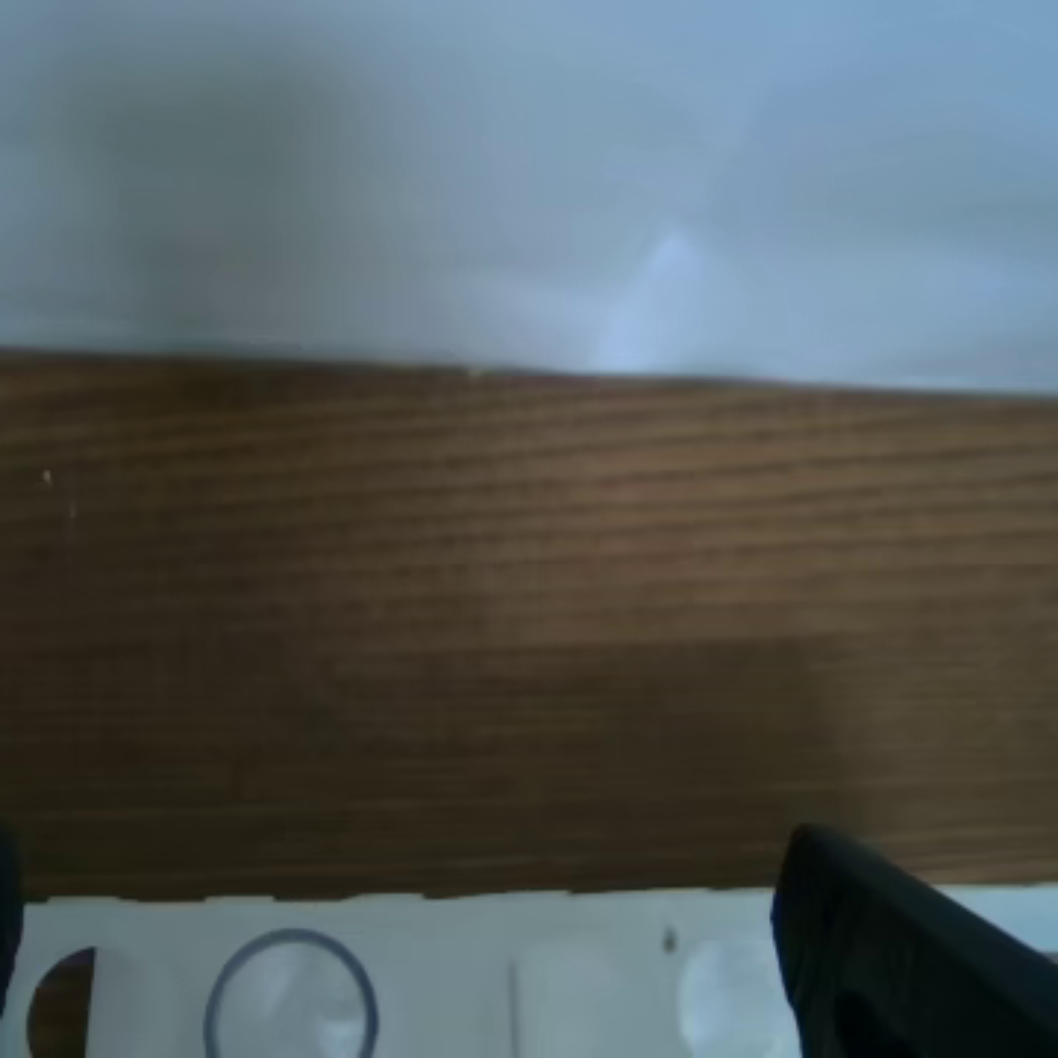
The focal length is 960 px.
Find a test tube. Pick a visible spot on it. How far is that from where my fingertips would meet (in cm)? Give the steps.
Where the fingertips would meet: pixel (393, 884), depth ≈ 9.6 cm
Test tube: pixel (289, 994), depth ≈ 20.3 cm
Ahead = object depth − fingertip depth = 20.3 − 9.6 = 10.7 cm
Right of the fingertips ≈ -2.2 cm
Down from the fingertips ≈ 6.3 cm
Total distance = √(ahead² + right² + down²) = √(10.7² + (-2.2)² + 6.3²) = 12.6 cm
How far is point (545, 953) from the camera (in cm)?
21.2
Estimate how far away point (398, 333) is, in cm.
25.8
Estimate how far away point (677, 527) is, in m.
0.259
